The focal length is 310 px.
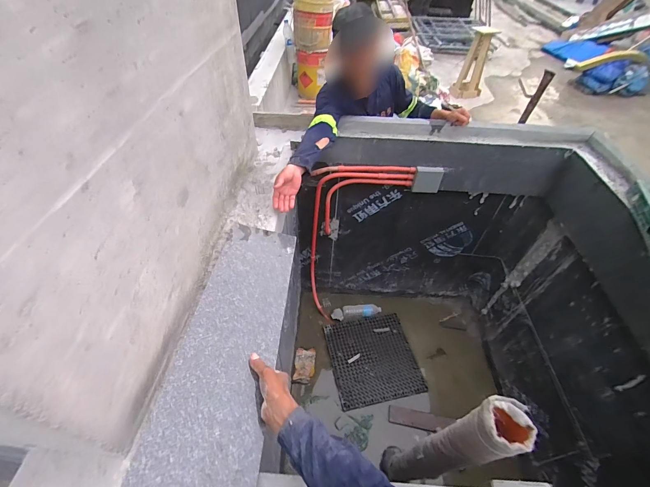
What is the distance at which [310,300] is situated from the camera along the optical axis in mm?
2005

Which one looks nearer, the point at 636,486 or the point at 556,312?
the point at 636,486

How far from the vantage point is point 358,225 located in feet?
5.57

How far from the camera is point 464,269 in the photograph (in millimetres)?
1917

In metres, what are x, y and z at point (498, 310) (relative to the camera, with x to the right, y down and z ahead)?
(1.002, 0.388, 1.790)

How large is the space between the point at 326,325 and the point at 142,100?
1628 millimetres

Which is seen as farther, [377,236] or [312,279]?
[312,279]

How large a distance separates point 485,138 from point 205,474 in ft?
5.26

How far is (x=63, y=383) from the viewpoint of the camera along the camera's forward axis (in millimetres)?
433

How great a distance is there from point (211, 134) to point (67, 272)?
547 mm

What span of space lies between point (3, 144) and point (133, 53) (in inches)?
11.03

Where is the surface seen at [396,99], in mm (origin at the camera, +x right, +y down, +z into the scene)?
(344, -690, 1487)

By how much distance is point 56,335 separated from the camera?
0.41 m

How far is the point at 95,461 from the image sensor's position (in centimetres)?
58.1

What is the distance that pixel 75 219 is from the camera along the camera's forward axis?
431 millimetres

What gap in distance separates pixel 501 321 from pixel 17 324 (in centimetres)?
195.2

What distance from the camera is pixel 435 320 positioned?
2.10m

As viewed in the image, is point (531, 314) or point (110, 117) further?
point (531, 314)

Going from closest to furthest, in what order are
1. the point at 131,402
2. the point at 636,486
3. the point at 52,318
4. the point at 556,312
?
the point at 52,318, the point at 131,402, the point at 636,486, the point at 556,312

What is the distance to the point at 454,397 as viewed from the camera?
5.743 feet

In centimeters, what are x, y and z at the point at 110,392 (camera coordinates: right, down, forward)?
(-36.9, 25.6, 53.5)

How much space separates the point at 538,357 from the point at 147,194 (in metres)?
1.69

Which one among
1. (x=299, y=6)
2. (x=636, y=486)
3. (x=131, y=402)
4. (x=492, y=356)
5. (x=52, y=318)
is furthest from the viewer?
(x=299, y=6)
